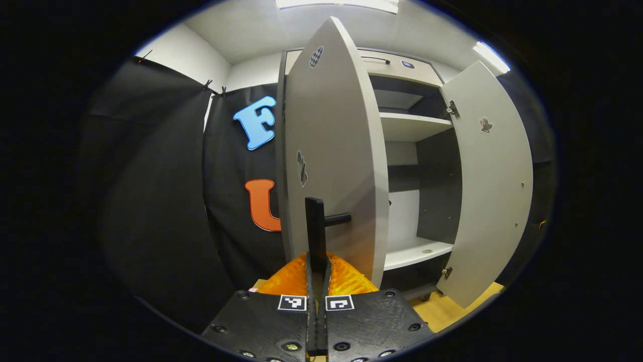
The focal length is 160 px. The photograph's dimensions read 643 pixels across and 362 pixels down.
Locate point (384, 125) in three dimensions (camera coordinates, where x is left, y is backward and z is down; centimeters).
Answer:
(-17.9, -39.3, -18.0)

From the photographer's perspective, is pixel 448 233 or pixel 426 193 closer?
pixel 448 233

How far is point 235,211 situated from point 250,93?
0.76 meters

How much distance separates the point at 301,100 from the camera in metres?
0.23

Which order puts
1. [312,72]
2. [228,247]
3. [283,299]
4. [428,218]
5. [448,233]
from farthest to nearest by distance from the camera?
[228,247], [428,218], [448,233], [312,72], [283,299]

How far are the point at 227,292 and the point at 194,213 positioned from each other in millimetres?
561

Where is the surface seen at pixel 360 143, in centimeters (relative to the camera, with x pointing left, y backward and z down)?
(-3.3, -12.1, -3.6)

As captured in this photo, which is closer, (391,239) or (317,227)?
(317,227)

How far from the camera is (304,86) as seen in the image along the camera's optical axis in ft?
0.72

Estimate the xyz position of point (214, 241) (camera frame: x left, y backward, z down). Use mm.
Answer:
(580, -692, 362)

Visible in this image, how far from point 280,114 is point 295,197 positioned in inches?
7.77

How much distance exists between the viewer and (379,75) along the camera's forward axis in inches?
12.47

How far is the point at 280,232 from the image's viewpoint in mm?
737

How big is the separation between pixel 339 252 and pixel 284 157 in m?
0.22

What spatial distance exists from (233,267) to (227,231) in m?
0.26

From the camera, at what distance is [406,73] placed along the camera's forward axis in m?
0.31

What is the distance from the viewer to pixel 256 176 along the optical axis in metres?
0.73

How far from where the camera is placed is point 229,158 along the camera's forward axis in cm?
72.1

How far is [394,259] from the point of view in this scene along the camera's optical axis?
1.296 ft

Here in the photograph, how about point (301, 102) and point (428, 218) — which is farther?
point (428, 218)

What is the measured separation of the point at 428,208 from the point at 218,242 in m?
1.02

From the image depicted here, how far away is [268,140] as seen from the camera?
746mm

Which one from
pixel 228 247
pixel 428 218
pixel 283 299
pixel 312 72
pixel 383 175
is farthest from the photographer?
pixel 228 247
